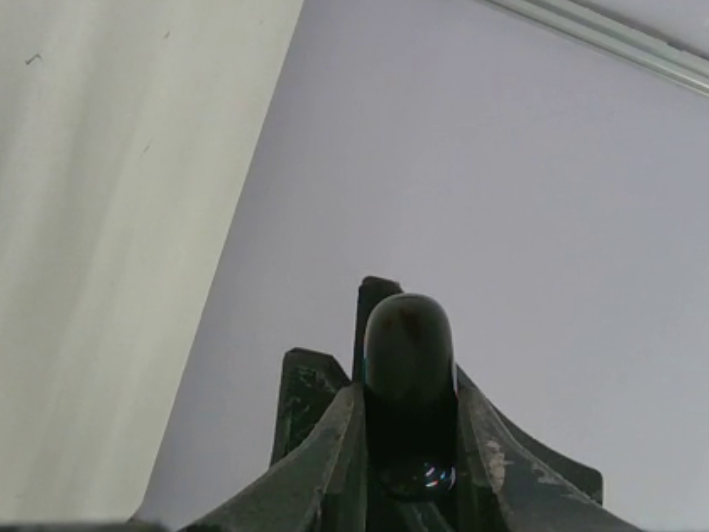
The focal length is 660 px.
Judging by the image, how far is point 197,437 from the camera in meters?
0.766

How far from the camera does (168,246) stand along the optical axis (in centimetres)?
46.8

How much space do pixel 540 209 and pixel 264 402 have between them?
403 mm

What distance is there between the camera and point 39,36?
0.697ft

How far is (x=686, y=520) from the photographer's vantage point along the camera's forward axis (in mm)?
789

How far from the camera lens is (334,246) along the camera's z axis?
0.784 m

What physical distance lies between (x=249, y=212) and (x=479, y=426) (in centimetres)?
68.7

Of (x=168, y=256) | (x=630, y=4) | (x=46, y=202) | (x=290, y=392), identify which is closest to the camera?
(x=290, y=392)

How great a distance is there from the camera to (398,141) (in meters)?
0.794

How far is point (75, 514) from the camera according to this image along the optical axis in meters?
0.441

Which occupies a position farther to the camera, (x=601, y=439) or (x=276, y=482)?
(x=601, y=439)

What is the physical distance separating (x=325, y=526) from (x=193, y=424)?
2.390 ft

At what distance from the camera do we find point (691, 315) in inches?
31.51

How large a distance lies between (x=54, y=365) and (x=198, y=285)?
0.318 meters

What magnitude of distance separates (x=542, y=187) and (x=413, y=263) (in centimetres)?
18.5

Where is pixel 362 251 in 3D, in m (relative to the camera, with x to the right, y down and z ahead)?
(0.011, -0.016, 0.786)

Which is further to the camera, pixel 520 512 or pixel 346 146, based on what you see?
pixel 346 146

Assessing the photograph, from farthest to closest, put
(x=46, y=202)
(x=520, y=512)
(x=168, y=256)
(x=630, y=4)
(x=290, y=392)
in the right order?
(x=630, y=4) > (x=168, y=256) > (x=46, y=202) > (x=290, y=392) > (x=520, y=512)

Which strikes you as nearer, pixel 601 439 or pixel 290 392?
pixel 290 392

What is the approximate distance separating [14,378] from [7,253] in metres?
0.066

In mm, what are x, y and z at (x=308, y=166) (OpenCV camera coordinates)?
(-51, -114, 787)

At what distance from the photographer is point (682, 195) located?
0.807 m

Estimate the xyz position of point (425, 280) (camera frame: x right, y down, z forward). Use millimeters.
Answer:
(86, 18, 787)
